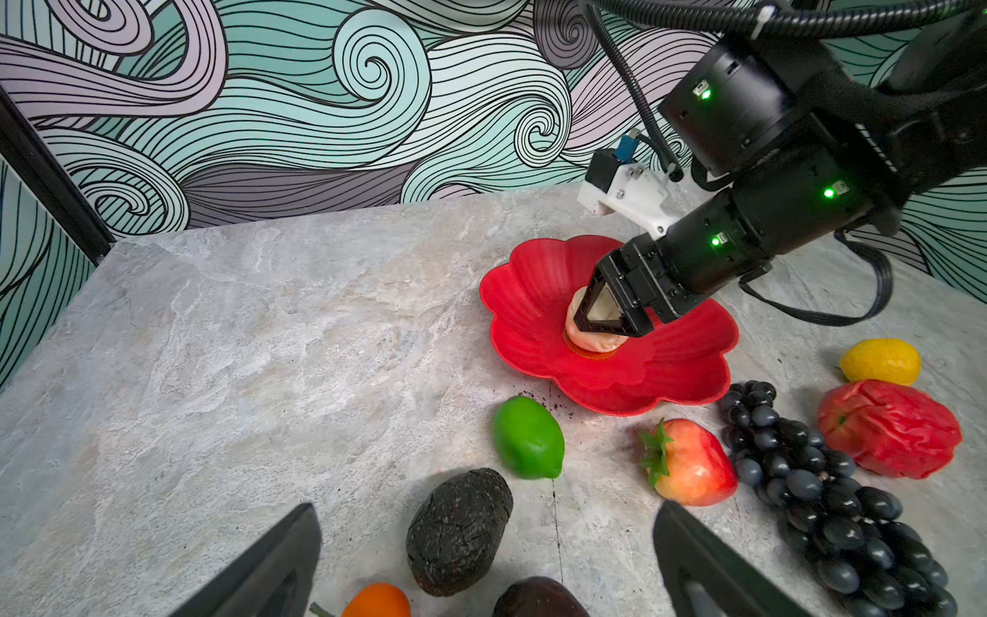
In this photo, is the cream lumpy fruit seen at <589, 336> on the left or the right side of the gripper?

Right

Determine whether the avocado seen at <459, 529> lies to the right or left of the gripper in image coordinates.

Left

If the robot picked up the avocado seen at <459, 529>, which way would it have to carry it in the image to reach the cream lumpy fruit seen at <589, 336>, down or up?

Up

